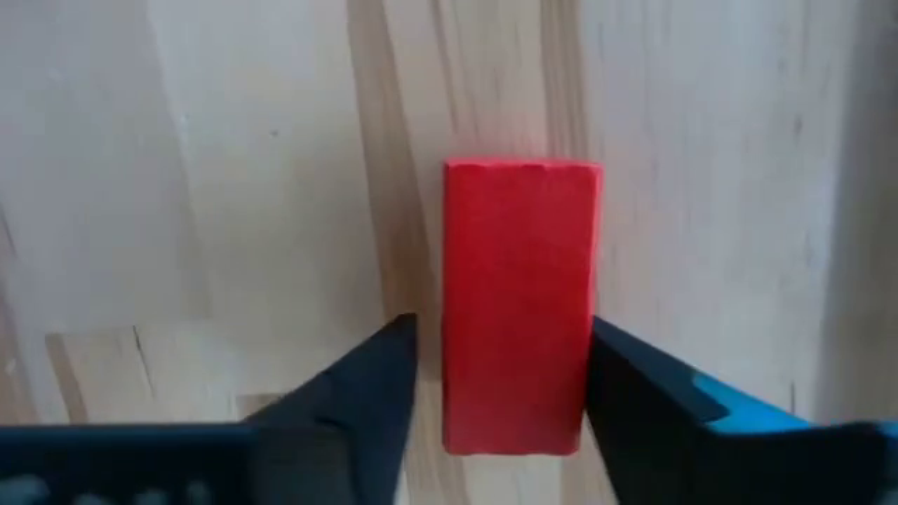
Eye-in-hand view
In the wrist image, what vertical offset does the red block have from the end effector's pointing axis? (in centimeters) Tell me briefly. 1.5 cm up in the wrist view.
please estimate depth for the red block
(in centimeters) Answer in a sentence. It's about 8.8 cm away.
